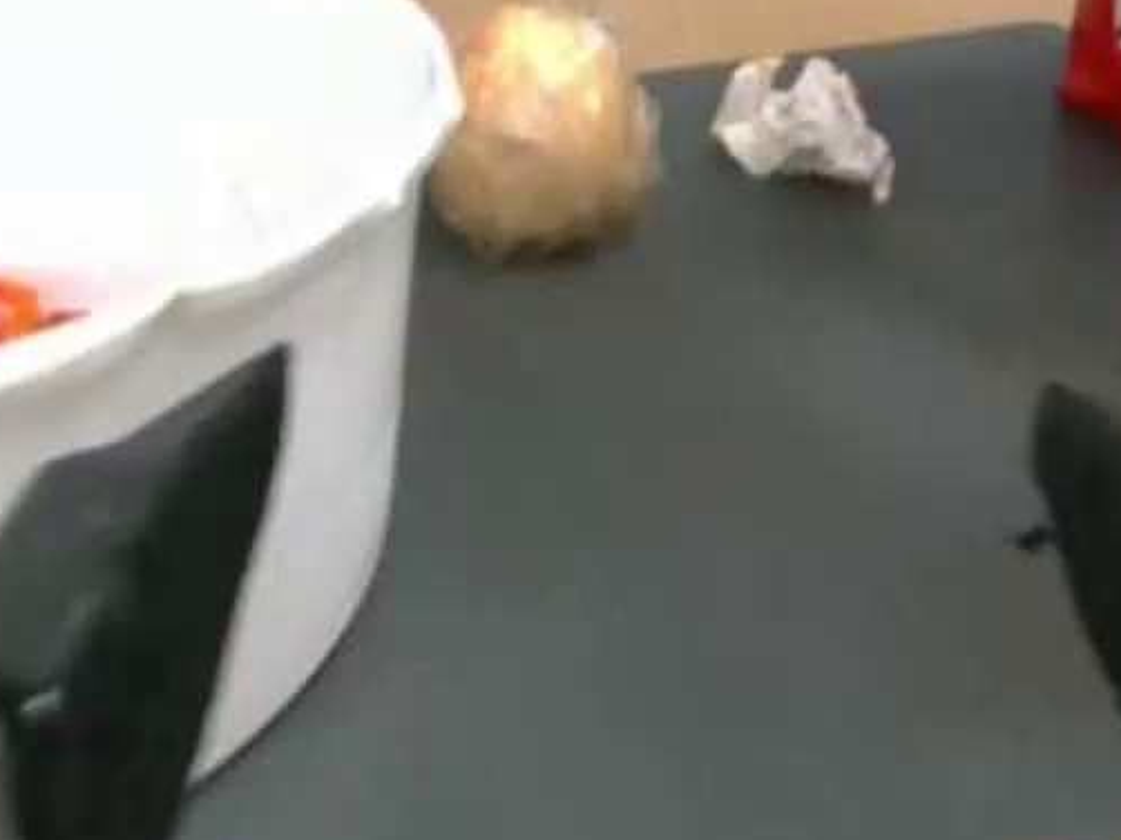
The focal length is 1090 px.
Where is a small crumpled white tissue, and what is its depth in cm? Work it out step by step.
Pixel: (807, 123)
Edge pixels: (717, 103), (883, 136)
Size in the image = sqrt((883 - 717)^2 + (136 - 103)^2) = 169 px
True size: about 7.1 cm
Depth = focal length * true size / size in the image = 1090 * 7.1 / 169 = 45.8 cm
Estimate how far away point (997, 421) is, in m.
0.32
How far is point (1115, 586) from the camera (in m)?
0.11
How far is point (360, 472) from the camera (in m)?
0.23
